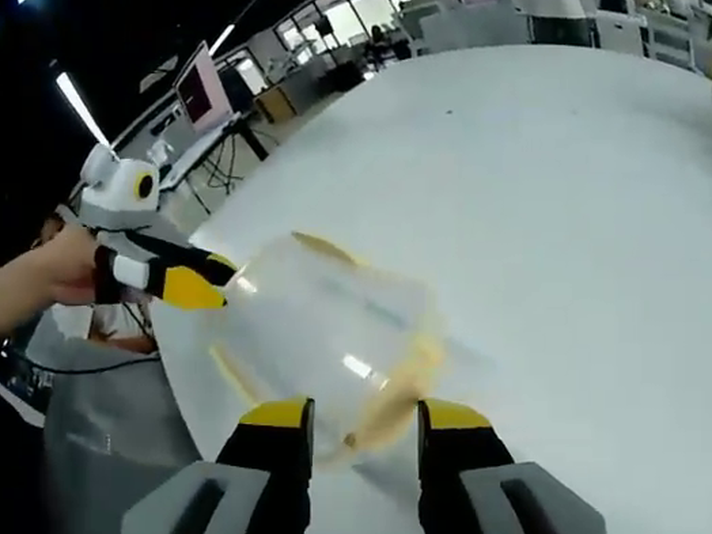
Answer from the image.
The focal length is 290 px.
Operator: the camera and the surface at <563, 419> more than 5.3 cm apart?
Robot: Yes.
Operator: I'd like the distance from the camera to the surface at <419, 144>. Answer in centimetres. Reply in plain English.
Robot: From the lens, the surface at <419, 144> is about 39.6 cm away.
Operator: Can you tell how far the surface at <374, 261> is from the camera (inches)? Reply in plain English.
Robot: The estimated depth of the surface at <374, 261> from the camera is 11.1 in.
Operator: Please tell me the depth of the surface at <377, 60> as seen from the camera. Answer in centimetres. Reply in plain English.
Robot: The surface at <377, 60> is at a depth of 390.2 cm.
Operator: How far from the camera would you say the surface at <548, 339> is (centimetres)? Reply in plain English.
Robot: The surface at <548, 339> has a depth from the camera of 15.7 cm.
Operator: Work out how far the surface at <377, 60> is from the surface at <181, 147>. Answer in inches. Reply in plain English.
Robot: As the crow flies, the surface at <377, 60> to the surface at <181, 147> is 151.4 in.
